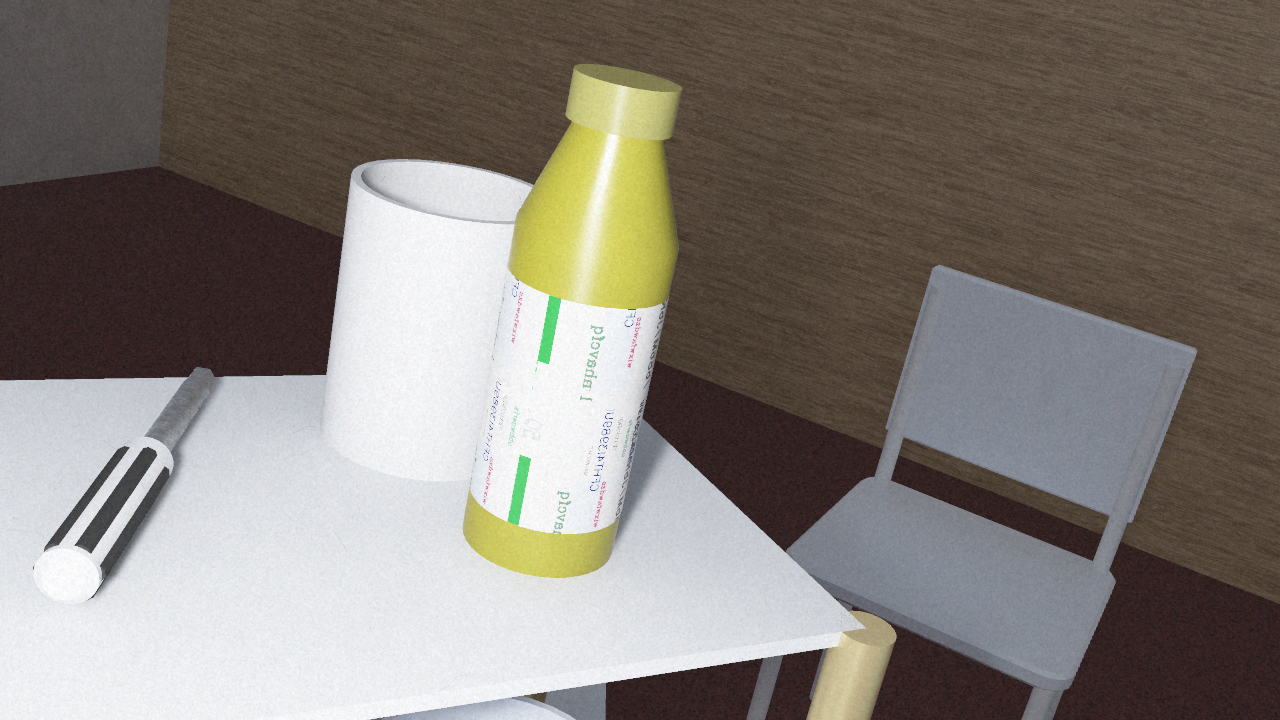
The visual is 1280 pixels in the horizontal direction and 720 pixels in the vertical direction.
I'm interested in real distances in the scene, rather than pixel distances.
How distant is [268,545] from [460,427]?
76mm

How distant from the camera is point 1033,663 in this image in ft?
5.870

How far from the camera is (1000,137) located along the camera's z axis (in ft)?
10.683

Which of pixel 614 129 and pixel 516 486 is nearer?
pixel 614 129

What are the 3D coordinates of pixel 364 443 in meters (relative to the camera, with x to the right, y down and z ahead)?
(-0.089, 0.027, 0.421)

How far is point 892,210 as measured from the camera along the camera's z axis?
3.431 meters

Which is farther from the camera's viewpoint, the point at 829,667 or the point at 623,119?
the point at 829,667

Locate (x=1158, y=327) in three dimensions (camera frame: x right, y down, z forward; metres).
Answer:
(1.265, -0.079, 3.180)

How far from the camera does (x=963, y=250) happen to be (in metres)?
3.365

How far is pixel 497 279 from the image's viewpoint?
404 mm

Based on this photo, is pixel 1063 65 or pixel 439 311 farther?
pixel 1063 65

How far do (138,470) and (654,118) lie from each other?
0.172 meters

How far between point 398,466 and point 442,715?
0.116 metres

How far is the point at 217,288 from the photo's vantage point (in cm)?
371.1

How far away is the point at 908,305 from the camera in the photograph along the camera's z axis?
11.383ft

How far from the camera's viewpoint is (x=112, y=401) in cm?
43.1

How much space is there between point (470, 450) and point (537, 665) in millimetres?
102
